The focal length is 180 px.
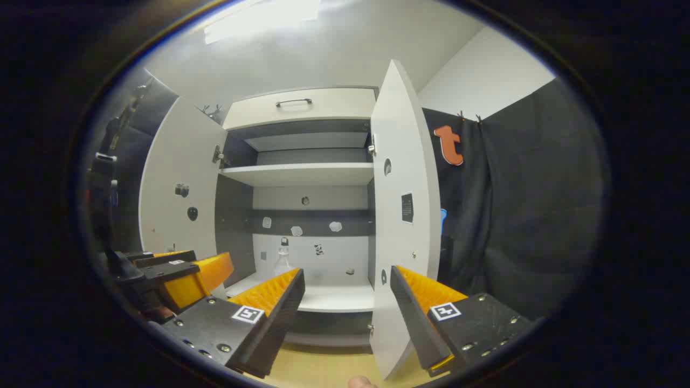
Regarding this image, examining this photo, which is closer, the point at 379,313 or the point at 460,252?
the point at 379,313

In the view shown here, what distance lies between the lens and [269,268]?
0.635 m

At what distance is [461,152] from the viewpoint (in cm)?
75.8

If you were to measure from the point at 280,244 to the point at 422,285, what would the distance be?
65.9 centimetres

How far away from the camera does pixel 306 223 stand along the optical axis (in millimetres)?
674

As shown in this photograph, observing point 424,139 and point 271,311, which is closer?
point 271,311

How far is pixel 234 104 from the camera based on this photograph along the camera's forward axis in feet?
1.325

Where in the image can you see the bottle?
[282, 258]

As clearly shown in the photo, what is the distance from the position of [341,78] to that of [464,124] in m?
1.206

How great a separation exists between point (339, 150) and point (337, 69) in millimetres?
1175

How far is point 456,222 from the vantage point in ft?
2.405

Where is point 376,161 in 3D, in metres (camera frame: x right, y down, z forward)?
(0.078, -0.104, 0.416)

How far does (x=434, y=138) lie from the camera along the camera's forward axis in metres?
0.765

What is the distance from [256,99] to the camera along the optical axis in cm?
41.6

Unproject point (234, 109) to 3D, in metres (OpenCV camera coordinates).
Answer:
(-0.358, -0.326, 0.402)

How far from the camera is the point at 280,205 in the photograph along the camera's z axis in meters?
0.672

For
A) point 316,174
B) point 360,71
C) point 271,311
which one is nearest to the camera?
point 271,311

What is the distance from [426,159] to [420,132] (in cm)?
4.1
